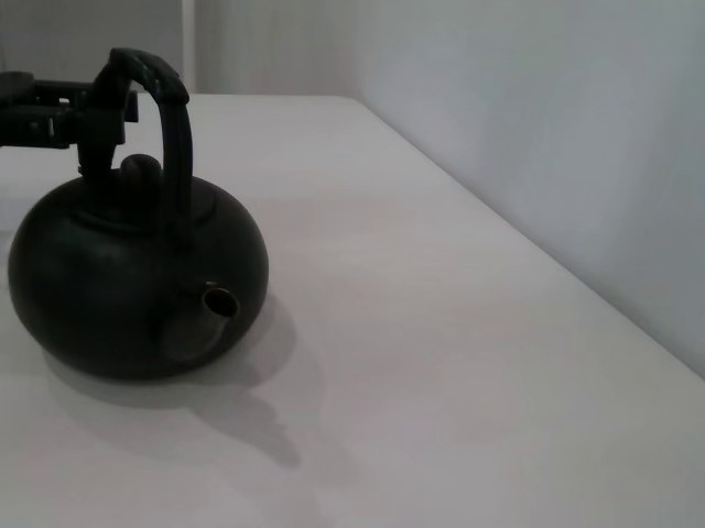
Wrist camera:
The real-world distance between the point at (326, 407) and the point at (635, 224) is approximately 24.7 centimetres.
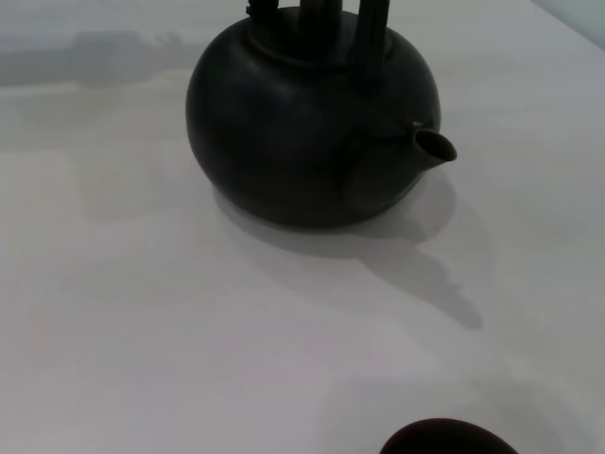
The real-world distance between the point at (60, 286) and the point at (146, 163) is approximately 9.9 centimetres.
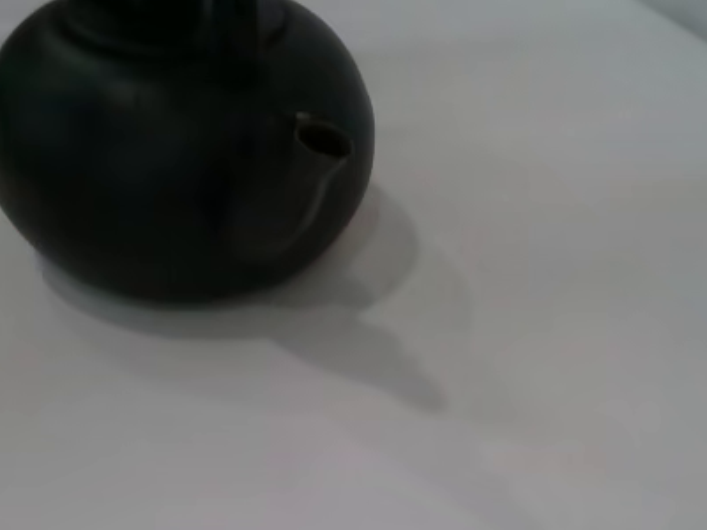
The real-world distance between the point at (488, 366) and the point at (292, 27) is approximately 12.5 centimetres.
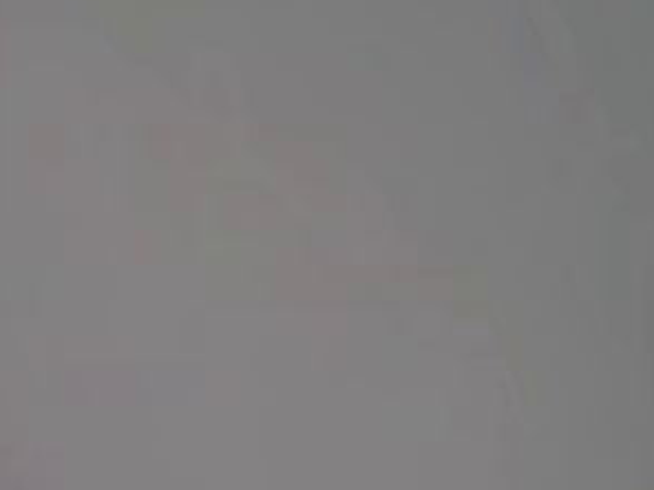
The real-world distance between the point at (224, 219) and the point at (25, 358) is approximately 8.4 centimetres.
